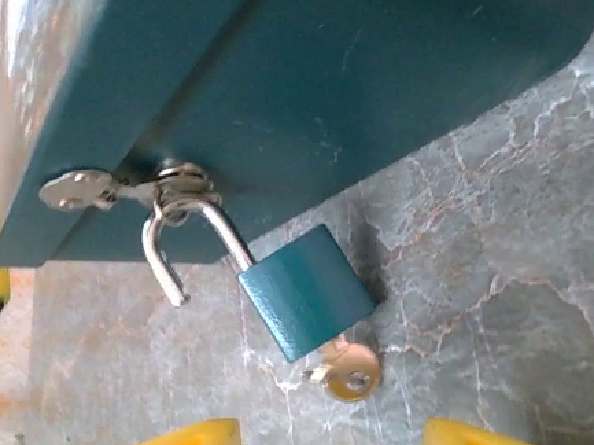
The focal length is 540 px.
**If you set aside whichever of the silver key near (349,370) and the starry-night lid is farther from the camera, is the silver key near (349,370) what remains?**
No.

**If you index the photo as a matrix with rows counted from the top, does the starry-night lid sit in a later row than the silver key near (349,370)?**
No.

